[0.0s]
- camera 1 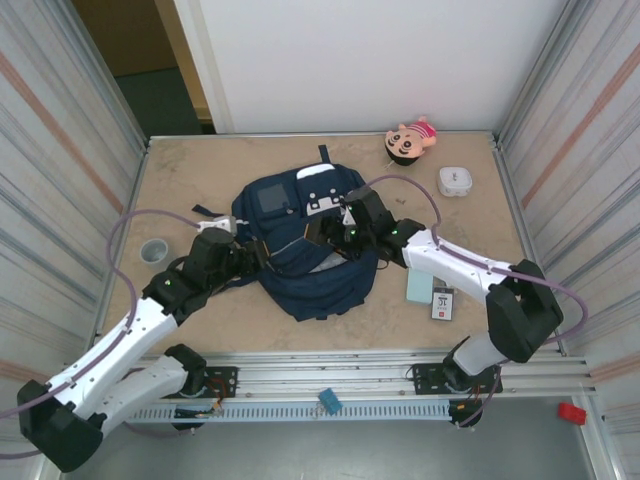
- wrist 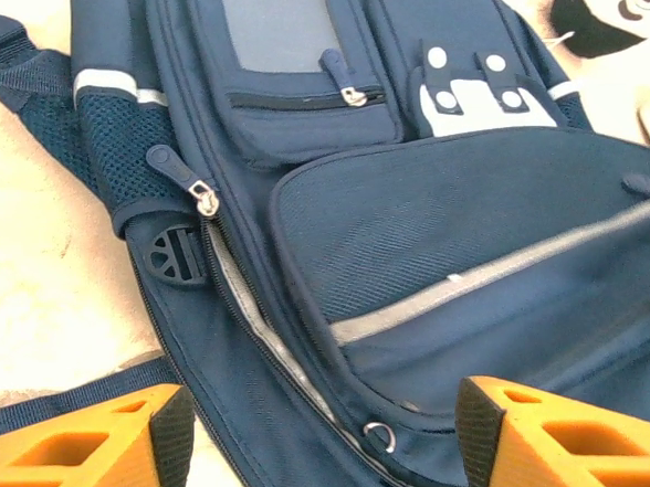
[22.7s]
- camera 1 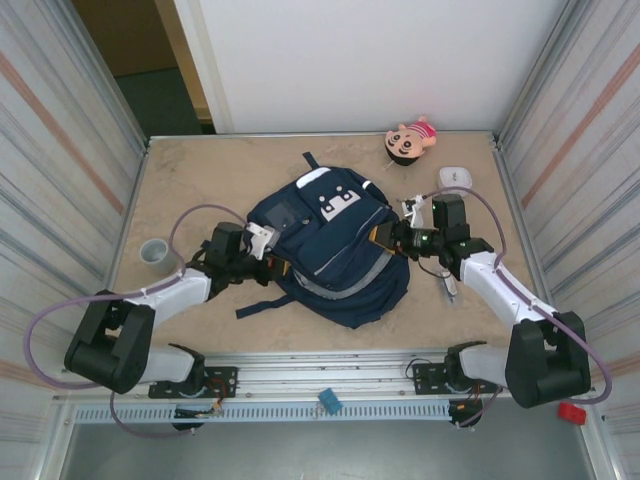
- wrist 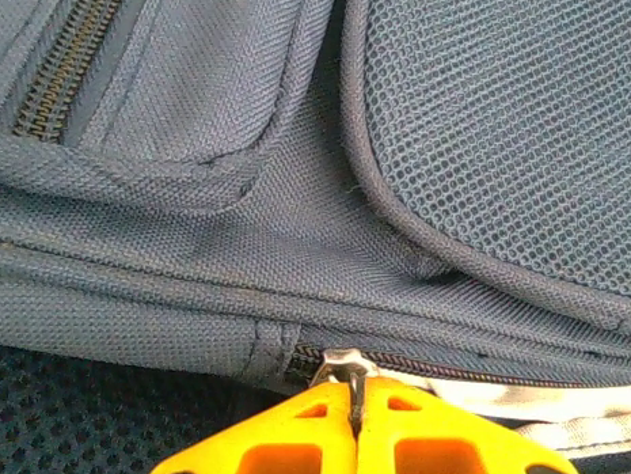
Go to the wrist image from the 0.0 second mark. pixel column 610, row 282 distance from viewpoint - 22 centimetres.
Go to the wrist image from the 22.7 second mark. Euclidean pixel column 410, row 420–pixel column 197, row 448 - 3 centimetres.
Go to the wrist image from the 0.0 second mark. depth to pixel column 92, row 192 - 25 centimetres.
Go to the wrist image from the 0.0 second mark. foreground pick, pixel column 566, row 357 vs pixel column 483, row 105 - Pixel column 566, row 357.
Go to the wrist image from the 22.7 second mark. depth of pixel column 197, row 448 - 7 centimetres.
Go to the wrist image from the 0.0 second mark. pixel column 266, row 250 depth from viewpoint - 20 centimetres.
